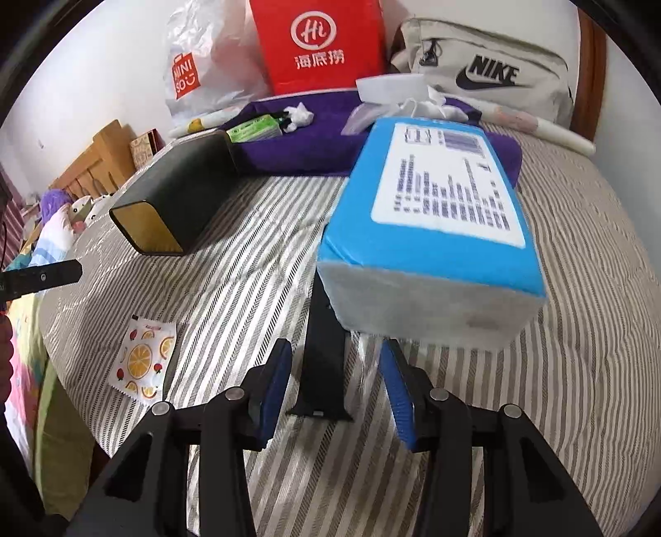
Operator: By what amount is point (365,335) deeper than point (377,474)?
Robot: 4.0cm
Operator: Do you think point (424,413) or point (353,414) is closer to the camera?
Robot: point (424,413)
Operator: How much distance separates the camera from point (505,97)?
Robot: 26.3cm
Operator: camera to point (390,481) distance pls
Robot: 8.8cm
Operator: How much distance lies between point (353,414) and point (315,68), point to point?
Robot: 52.7cm
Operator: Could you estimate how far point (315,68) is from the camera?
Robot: 35.5cm
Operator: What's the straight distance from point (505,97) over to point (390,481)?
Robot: 49.7cm
